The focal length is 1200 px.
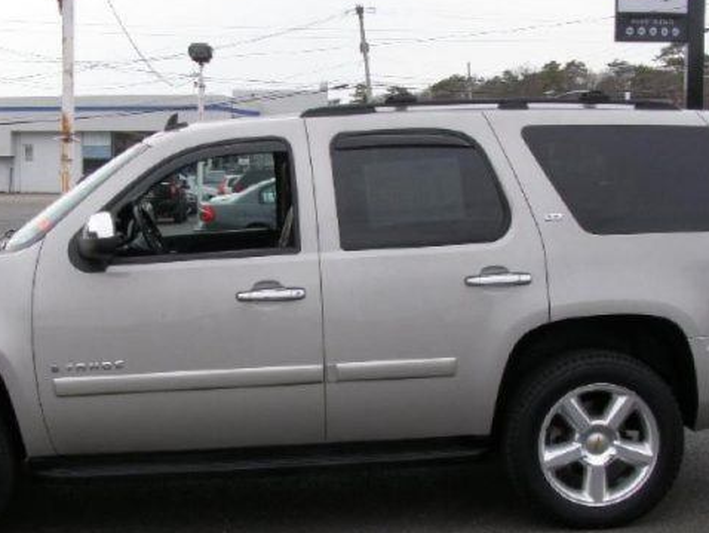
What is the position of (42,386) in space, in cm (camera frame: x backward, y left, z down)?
(-516, 136, 52)

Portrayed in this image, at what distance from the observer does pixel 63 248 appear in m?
5.25

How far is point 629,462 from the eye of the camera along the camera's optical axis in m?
5.59

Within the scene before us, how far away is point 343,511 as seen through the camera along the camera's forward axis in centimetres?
600

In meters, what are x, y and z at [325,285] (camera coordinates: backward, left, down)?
(-5.32, 0.13, 0.09)

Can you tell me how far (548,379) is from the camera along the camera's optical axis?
5.52 metres

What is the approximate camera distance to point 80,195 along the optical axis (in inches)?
216

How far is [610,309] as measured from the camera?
18.2 feet

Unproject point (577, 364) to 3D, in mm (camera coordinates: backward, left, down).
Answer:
(-5550, -1012, 447)

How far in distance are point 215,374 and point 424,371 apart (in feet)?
3.06

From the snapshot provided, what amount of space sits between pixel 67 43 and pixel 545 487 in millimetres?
21970

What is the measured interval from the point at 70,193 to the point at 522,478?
8.24ft

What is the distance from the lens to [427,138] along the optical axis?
5.65 metres

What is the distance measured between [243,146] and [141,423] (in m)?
1.35

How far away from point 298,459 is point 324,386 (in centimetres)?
37

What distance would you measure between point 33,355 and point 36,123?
3028 inches

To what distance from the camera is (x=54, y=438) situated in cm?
525

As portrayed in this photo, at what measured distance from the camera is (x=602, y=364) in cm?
556
